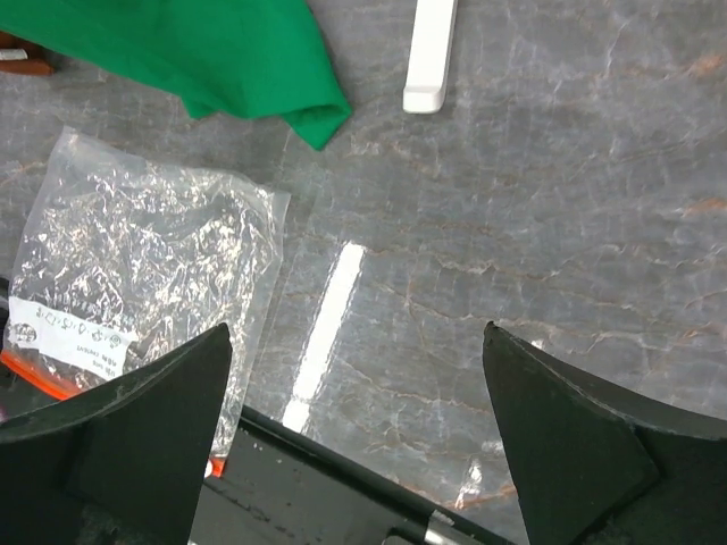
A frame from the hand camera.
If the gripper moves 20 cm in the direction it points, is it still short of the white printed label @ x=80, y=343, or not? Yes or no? No
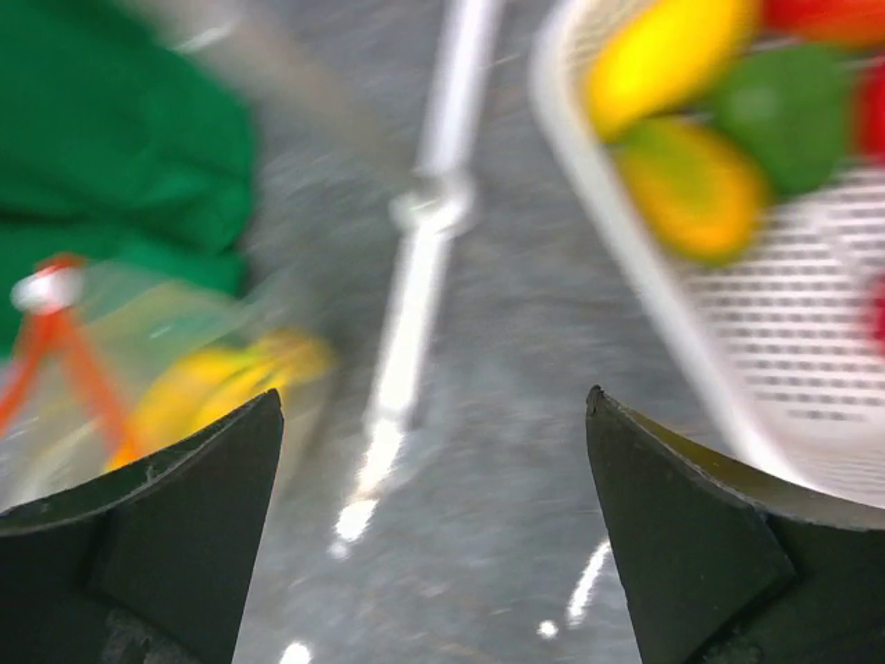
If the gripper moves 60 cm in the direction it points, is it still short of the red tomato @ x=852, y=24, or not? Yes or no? No
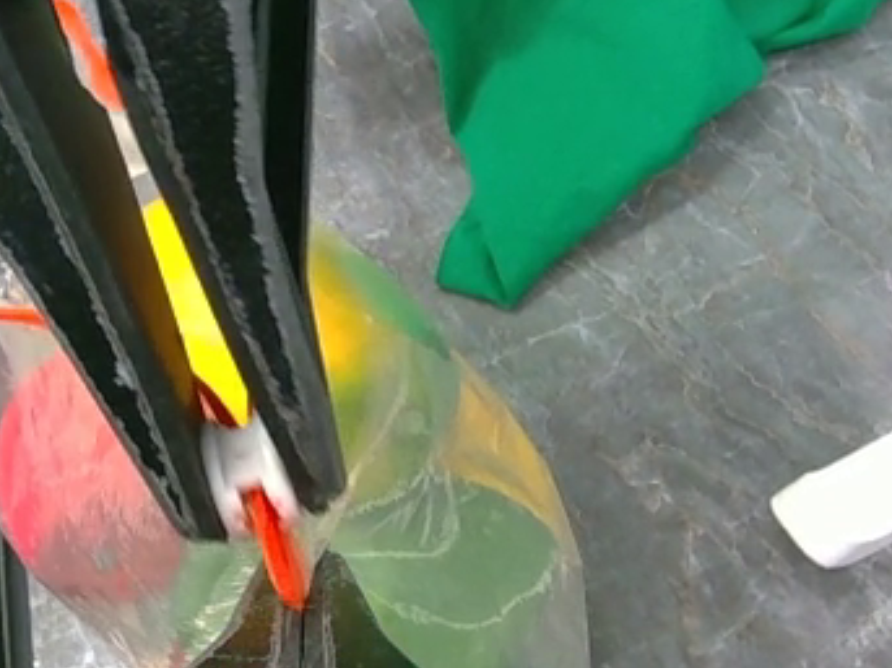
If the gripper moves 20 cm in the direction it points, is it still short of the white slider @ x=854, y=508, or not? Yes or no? No
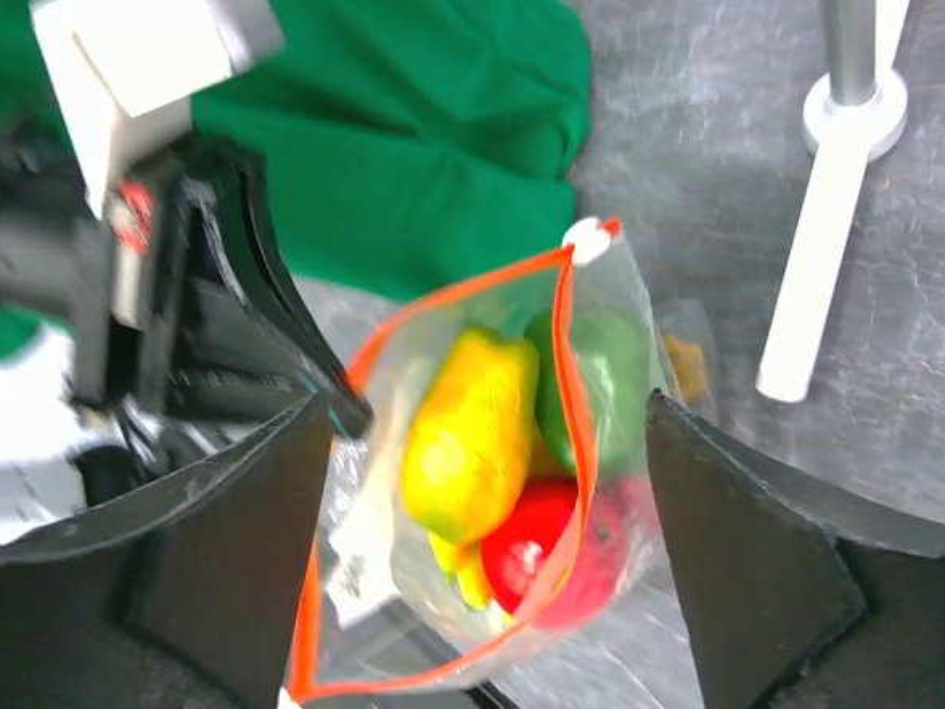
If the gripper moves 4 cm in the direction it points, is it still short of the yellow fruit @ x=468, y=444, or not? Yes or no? Yes
